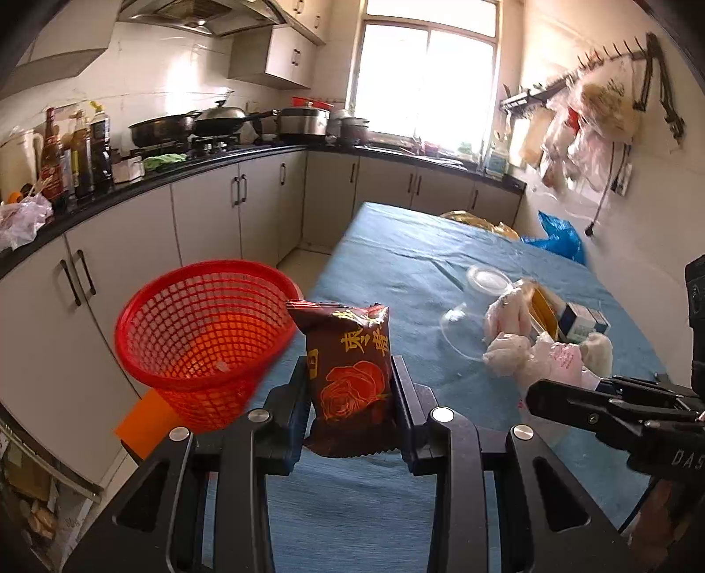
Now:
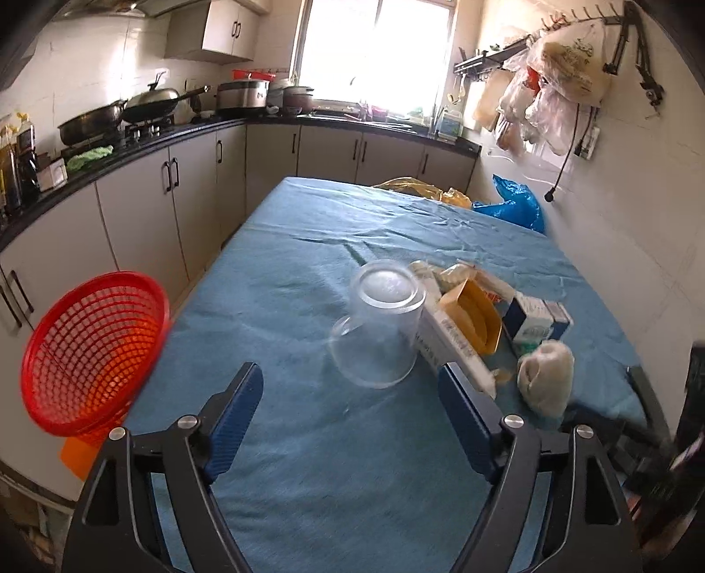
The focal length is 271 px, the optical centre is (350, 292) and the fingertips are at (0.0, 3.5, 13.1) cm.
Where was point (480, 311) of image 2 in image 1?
[541, 314]
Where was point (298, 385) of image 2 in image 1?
[422, 355]
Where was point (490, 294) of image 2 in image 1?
[548, 302]
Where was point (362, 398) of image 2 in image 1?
[467, 367]
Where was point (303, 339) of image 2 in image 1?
[418, 324]
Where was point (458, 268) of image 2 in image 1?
[524, 281]
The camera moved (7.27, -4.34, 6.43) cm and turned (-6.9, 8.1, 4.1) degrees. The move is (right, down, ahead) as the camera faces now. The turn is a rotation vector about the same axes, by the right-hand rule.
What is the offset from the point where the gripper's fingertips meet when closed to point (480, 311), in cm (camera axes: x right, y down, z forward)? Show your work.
In image 1: (541, 314)
Lens distortion: large, but it mostly cancels out here
Corrected for the turn = (541, 314) rotated by (6.9, -8.1, -4.1) degrees = (488, 270)
Shift in y = 270 - 311 = -41 px
Pixels from centre = 270 - 292 = -22 px
Depth = (focal length * move down - pixels from centre * move ahead) / shift = (271 * (-4.34) - (-22) * 6.43) / (-41) = (-1176.14 - (-141.46)) / (-41) = -1034.68 / (-41) = 25.2 cm
Right of the camera ≈ 13.1 cm
Down from the camera ≈ 1.9 cm
Offset = (right, down, depth) - fingertips = (13.1, 1.9, 25.2) - (0.0, 3.5, 13.1) = (13.1, -1.6, 12.1) cm
Is that point where the fingertips would close? no
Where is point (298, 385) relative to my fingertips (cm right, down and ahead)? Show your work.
In image 1: (422, 355)
Lens distortion: too large to triangulate
Depth by eye ≈ 18.9 cm
Right of the camera ≈ -3.9 cm
Down from the camera ≈ 6.8 cm
Offset = (right, down, depth) - fingertips = (-3.9, 6.8, 18.9) - (0.0, 3.5, 13.1) = (-3.9, 3.3, 5.8) cm
Is that point where the fingertips would close? no
